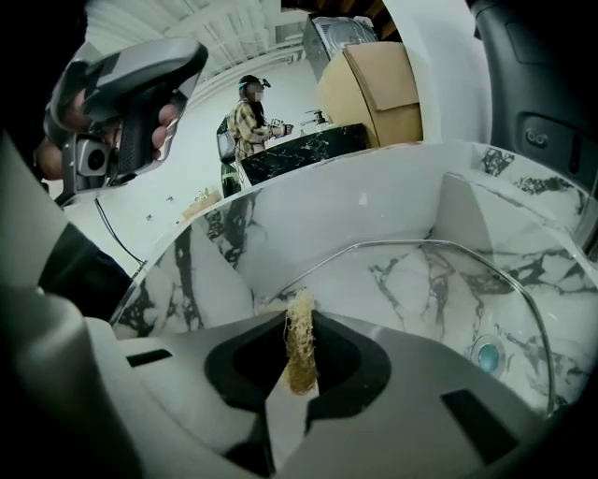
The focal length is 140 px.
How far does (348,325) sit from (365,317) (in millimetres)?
104

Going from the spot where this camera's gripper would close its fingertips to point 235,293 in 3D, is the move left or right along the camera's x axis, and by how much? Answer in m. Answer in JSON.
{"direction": "left", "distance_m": 0.076}

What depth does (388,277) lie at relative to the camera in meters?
0.188

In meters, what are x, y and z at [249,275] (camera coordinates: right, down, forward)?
(-0.072, 0.049, 0.191)

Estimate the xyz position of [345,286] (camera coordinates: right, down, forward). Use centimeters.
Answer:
(6.6, 6.8, 19.9)

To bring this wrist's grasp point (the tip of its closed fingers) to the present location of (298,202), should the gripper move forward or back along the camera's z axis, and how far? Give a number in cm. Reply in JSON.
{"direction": "forward", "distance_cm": 3.3}

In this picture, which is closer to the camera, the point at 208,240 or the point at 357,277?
the point at 208,240

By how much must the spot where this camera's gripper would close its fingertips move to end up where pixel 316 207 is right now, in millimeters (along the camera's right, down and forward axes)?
(24, -88, 38)

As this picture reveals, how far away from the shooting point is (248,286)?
20.1cm

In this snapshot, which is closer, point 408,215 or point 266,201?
point 266,201

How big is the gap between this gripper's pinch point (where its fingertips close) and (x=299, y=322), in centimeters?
1.4

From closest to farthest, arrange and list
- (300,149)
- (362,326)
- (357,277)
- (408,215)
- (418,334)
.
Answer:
(362,326), (418,334), (408,215), (357,277), (300,149)

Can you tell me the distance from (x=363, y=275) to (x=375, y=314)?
64 millimetres

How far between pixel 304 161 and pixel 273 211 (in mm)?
468

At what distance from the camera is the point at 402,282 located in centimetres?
17.4

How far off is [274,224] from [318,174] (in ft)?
0.223

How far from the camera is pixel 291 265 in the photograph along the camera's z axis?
189 millimetres

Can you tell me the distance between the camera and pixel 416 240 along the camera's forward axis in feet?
0.640

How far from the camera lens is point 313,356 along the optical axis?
8.9 cm

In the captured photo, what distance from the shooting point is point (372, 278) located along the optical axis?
196mm

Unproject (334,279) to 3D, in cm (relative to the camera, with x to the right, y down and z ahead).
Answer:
(5.3, 5.9, 21.0)

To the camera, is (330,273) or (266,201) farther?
(330,273)

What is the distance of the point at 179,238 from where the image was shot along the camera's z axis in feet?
0.351

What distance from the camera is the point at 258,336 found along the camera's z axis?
0.067m

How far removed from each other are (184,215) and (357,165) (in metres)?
3.198

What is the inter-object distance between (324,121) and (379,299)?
98.3cm

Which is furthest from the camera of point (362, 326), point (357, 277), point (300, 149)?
point (300, 149)
